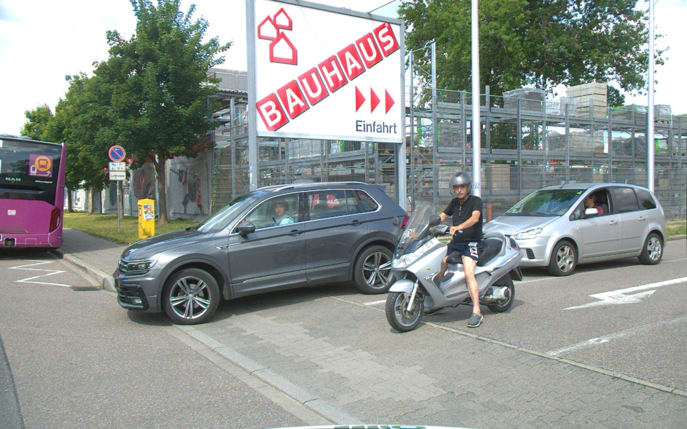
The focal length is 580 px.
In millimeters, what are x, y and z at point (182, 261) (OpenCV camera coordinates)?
(-2111, 611, 7312)

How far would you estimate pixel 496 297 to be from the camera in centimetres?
688

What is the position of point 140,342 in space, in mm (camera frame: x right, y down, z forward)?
(-2317, 1393, 6400)

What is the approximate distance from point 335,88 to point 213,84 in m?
14.0

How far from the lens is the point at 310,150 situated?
2011 centimetres

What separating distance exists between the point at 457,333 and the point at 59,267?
1115 centimetres

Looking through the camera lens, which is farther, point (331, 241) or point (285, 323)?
point (331, 241)

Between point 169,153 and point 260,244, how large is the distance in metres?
20.4

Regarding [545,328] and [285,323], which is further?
[285,323]

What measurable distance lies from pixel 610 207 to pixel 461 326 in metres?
6.28

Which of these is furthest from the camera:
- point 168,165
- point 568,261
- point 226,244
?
point 168,165

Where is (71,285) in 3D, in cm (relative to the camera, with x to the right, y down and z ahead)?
(-532, 136, 1107)

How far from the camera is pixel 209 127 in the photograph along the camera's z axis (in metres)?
26.4

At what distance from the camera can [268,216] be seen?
9255 mm

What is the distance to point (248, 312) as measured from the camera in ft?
25.7

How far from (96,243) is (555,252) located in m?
15.4

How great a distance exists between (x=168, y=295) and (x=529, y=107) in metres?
15.2

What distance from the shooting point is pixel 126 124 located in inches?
935

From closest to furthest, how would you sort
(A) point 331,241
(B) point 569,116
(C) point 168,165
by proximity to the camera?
(A) point 331,241 → (B) point 569,116 → (C) point 168,165

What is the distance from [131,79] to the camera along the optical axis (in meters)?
23.9

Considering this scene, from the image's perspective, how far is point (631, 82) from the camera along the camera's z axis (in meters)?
27.5

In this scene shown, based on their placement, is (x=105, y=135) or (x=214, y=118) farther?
(x=214, y=118)

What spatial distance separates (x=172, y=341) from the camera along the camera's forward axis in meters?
6.52
